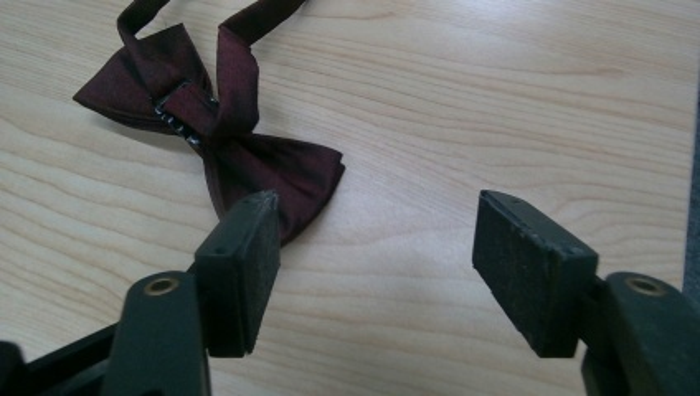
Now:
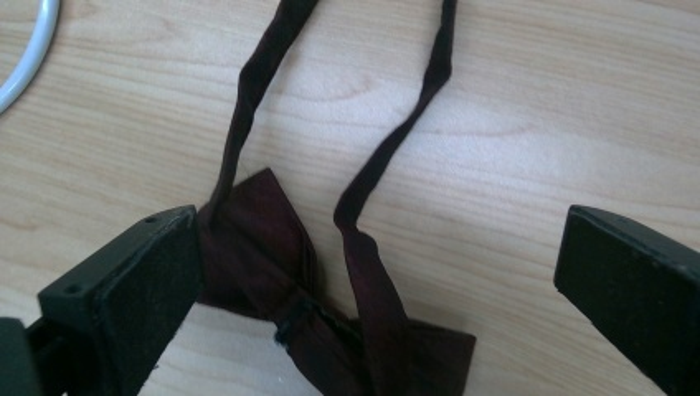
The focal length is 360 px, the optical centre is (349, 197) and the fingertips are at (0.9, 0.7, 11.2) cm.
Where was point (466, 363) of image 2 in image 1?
[333, 179]
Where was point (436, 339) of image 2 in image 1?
[306, 154]
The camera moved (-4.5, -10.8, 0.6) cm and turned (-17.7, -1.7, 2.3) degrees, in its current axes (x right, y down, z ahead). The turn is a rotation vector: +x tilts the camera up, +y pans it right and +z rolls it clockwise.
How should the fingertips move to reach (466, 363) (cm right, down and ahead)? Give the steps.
Match in image 1: (333, 179)
Lens distortion: small
With the camera's turn undone = (333, 179) rotated by (17.7, 1.7, -2.3) degrees = (340, 63)
Parallax in y = 63 - 363 = -300 px
Pixels from centre = 63 - 197 = -134 px
Depth = (focal length * move down - pixels from centre * move ahead) / parallax = (360 * (-10.8) - (-134) * 0.6) / (-300) = (-3888 - (-80.4)) / (-300) = -3807.6 / (-300) = 12.7 cm
Right of the camera = (x - centre x) * depth / focal length = (466 - 349) * 12.7 / 360 = 4.1 cm
Down from the camera = (y - centre y) * depth / focal length = (363 - 197) * 12.7 / 360 = 5.9 cm
Offset = (right, down, depth) - fingertips = (4.1, 5.9, 12.7) - (0.9, 0.7, 11.2) = (3.2, 5.2, 1.5) cm
If I closed now, would that point be between the fingertips? no
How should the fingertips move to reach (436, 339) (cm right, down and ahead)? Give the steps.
Match in image 1: (306, 154)
Lens distortion: small
With the camera's turn undone = (306, 154) rotated by (17.7, 1.7, -2.3) degrees = (309, 35)
Parallax in y = 35 - 339 = -304 px
Pixels from centre = 35 - 197 = -162 px
Depth = (focal length * move down - pixels from centre * move ahead) / parallax = (360 * (-10.8) - (-162) * 0.6) / (-304) = (-3888 - (-97.2)) / (-304) = -3790.8 / (-304) = 12.5 cm
Right of the camera = (x - centre x) * depth / focal length = (436 - 349) * 12.5 / 360 = 3.0 cm
Down from the camera = (y - centre y) * depth / focal length = (339 - 197) * 12.5 / 360 = 4.9 cm
Offset = (right, down, depth) - fingertips = (3.0, 4.9, 12.5) - (0.9, 0.7, 11.2) = (2.1, 4.2, 1.3) cm
If I closed now, would that point be between the fingertips? no
